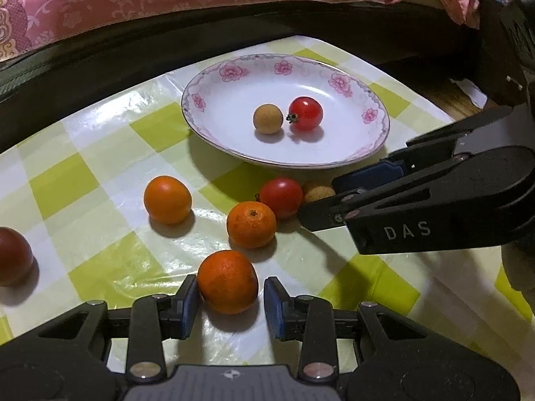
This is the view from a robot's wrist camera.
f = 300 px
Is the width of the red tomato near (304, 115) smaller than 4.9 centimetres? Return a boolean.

True

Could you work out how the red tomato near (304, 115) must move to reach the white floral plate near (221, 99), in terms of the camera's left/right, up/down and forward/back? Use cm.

Left 7.0 centimetres; up 2.8 centimetres; forward 3.8 centimetres

